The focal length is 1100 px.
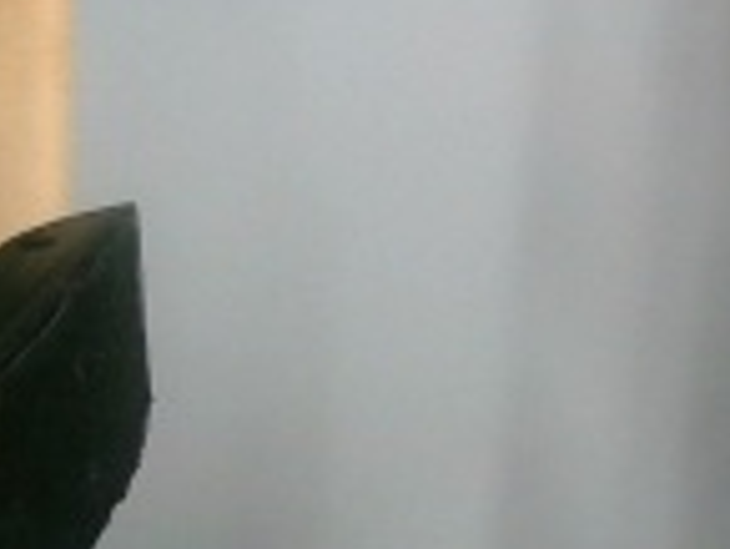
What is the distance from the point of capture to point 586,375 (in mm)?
259

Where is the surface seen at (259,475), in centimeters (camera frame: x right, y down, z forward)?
(-2.5, 4.9, 27.1)

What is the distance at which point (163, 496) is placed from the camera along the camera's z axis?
27.4 cm

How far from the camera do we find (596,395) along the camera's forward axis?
0.260 m

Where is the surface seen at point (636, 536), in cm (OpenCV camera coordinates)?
(6.6, 6.4, 26.6)

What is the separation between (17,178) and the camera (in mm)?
263

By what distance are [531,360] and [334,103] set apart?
76 mm

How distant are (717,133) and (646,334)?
0.162 ft

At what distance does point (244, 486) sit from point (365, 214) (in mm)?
74

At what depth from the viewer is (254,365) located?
265mm

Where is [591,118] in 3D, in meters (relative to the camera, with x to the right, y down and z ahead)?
(0.052, -0.036, 0.246)

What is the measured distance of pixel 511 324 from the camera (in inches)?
10.14

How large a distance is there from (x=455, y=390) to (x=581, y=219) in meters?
0.051

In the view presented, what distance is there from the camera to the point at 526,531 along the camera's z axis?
268mm

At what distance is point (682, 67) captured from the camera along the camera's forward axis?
24.2cm

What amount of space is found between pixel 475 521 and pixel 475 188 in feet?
0.268

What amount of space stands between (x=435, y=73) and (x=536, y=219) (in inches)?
1.61

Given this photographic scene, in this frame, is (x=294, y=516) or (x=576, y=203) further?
(x=294, y=516)

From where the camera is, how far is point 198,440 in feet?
0.887
